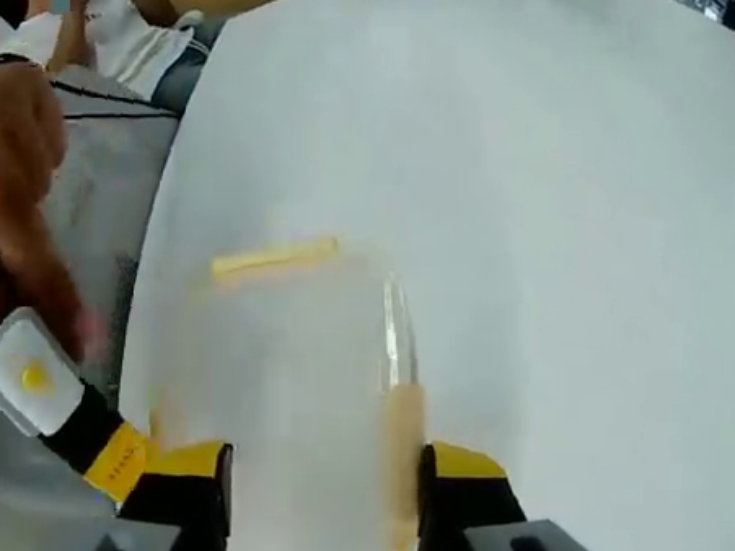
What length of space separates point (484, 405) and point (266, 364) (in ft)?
0.429

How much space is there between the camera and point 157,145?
1.018 ft

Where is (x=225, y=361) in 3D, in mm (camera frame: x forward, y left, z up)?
(208, 92, -57)

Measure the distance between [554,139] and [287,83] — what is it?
25.5cm

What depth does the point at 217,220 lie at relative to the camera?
0.255m

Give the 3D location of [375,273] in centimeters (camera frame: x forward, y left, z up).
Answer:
(20.9, -0.5, 0.1)

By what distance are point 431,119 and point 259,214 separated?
0.151m

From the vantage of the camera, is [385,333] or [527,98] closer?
[385,333]

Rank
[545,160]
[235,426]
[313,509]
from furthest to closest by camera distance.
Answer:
[545,160] → [235,426] → [313,509]

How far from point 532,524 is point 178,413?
22.6 cm

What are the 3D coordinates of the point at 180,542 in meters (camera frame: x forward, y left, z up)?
(0.044, 0.034, -0.052)

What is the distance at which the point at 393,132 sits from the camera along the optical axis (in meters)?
0.247

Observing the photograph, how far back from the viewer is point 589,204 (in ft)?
0.637

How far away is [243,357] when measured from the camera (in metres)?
0.206

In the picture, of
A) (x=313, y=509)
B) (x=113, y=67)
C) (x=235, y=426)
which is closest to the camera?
(x=313, y=509)

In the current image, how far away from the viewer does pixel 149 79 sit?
23.89 inches

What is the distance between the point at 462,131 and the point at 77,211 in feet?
1.128

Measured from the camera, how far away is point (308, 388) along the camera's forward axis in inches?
7.50

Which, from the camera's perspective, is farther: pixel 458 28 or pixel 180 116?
pixel 180 116

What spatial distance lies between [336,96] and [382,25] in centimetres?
13.6

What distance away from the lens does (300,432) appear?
18.1 centimetres

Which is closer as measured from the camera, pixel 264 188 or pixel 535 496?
pixel 535 496

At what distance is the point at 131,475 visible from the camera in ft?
0.237
